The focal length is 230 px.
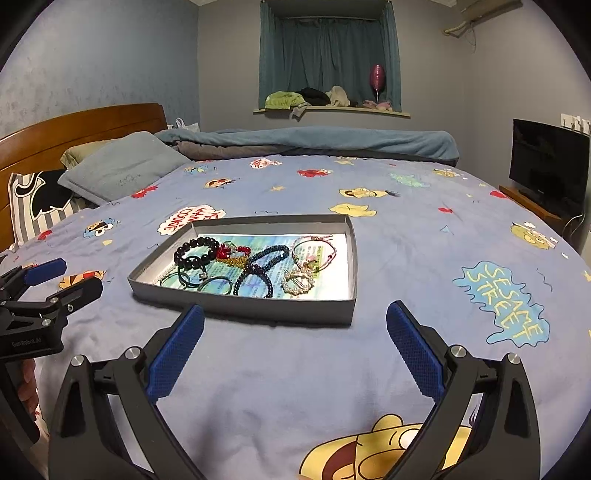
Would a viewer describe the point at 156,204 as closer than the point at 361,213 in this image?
No

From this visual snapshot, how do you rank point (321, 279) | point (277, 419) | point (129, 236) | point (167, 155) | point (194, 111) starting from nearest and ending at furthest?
point (277, 419), point (321, 279), point (129, 236), point (167, 155), point (194, 111)

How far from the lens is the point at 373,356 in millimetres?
167

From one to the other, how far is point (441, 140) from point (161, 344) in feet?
4.457

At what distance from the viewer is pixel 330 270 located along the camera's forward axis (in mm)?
288

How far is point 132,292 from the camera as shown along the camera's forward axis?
0.875 ft

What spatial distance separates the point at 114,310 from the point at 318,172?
2.509 ft

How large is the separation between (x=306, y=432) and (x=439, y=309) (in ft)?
0.600

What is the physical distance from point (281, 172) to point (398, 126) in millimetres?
1833

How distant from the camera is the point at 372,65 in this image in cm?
207.7

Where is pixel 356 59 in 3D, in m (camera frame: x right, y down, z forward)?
(0.771, -2.259, 2.110)

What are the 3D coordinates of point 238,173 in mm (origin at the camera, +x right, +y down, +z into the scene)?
(-225, -261, 853)

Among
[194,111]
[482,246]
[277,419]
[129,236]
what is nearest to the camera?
[277,419]

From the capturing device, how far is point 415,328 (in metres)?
0.080

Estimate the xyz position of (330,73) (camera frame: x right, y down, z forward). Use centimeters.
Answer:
(44.1, -205.8, 224.4)

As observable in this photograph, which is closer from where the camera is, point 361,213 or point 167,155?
point 361,213

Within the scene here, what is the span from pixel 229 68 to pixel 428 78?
2117 mm

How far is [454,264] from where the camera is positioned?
0.271 metres

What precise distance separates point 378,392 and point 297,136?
121.3 cm

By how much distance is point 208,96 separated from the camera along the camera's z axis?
205.1cm

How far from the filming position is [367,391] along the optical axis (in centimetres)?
13.9

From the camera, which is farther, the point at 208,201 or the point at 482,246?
the point at 208,201

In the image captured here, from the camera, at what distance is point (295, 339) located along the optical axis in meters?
0.197
